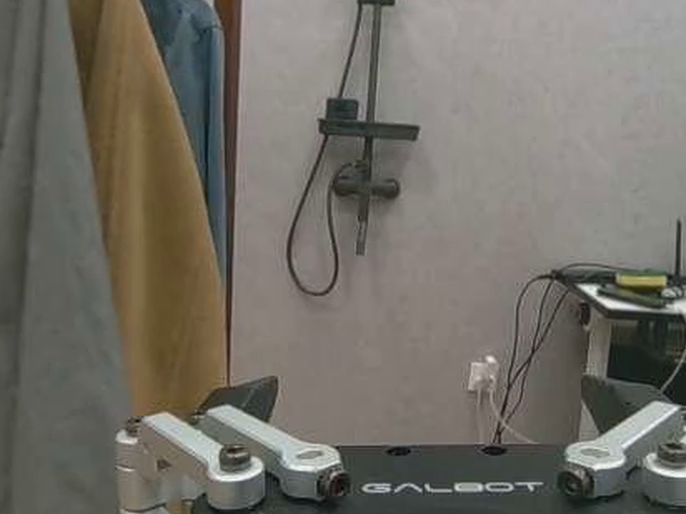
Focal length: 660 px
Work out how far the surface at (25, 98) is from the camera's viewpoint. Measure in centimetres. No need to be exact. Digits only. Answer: 49
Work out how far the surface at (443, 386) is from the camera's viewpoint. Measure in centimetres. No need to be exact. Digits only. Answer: 202
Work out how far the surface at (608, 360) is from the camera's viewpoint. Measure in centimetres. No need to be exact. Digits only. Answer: 172
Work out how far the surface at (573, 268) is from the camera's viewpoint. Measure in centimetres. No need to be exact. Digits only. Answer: 174
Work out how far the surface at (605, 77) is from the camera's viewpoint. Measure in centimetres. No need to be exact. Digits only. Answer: 185
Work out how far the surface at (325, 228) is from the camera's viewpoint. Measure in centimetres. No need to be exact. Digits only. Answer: 198
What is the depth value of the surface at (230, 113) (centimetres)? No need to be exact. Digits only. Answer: 117
